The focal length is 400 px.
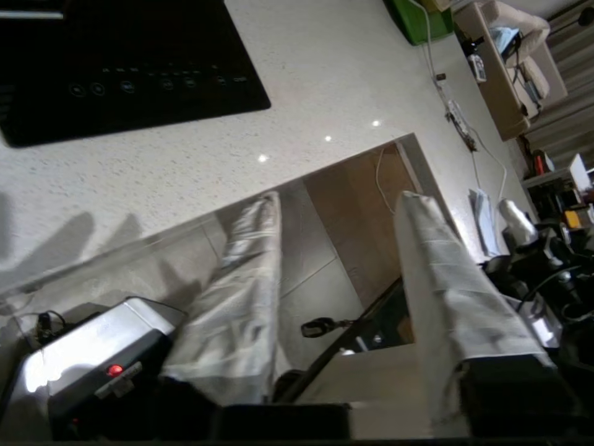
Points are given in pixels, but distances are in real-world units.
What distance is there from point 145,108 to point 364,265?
1.368 m

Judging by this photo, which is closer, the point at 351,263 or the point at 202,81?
the point at 202,81

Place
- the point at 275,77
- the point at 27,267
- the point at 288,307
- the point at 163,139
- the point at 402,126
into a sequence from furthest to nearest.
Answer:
the point at 288,307, the point at 402,126, the point at 275,77, the point at 163,139, the point at 27,267

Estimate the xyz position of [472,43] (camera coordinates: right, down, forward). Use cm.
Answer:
(77.6, -79.2, 176.5)

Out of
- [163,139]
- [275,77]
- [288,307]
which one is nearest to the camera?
[163,139]

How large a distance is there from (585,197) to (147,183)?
211.7cm

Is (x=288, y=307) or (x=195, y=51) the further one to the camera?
(x=288, y=307)

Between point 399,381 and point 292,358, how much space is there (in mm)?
950

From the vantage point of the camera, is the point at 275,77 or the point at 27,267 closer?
the point at 27,267

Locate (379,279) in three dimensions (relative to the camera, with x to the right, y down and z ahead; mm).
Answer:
(351, 241, 1701)

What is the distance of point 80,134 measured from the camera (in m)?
0.349

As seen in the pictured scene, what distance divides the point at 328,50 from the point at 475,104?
528mm

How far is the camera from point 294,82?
0.588 meters

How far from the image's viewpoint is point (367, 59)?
0.743 m

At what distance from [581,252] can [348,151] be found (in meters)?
0.345

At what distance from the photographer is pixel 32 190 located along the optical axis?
0.314m

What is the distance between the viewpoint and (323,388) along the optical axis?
463 millimetres

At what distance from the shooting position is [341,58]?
2.242 ft

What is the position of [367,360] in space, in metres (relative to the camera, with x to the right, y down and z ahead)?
(0.084, 0.165, 0.477)

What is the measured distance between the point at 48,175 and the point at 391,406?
36.8 cm

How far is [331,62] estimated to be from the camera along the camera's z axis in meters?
0.664

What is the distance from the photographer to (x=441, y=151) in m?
0.820

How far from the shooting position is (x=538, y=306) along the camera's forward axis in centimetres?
53.9
